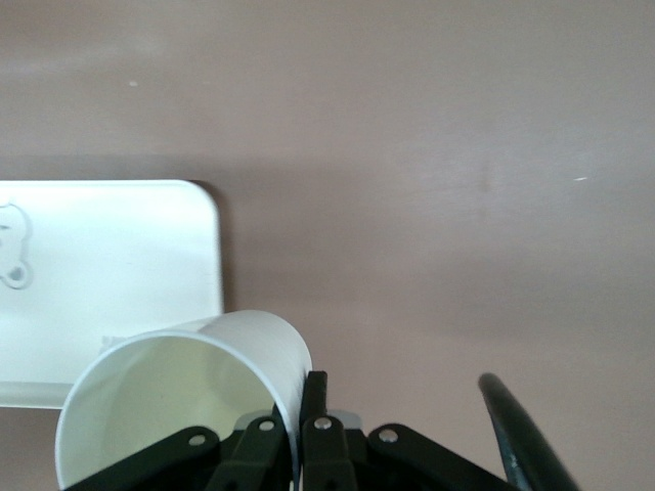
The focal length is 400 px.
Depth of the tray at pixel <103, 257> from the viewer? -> 0.364 m
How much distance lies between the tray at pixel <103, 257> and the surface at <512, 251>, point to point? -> 0.365 m
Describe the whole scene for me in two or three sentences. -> A white cup-like container lies on its side with its open end facing the camera, next to a white tray with rounded corners. Both are on a plain brownish surface that is mostly empty. Black gripper parts with metal screws reach in from the bottom, and a dark curved piece sticks up at the lower right.
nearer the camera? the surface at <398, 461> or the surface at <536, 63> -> the surface at <398, 461>
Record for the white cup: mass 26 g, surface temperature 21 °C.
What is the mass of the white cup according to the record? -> The white cup's mass is 26 g.
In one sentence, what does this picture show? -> The picture shows a black gripper at a white cup-shaped container beside a white tray on a brownish surface.
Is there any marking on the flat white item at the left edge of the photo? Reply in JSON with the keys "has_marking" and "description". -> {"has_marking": true, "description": "a raised, rounded outline, partly cut off by the photo's edge"}
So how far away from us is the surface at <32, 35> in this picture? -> 0.339 m
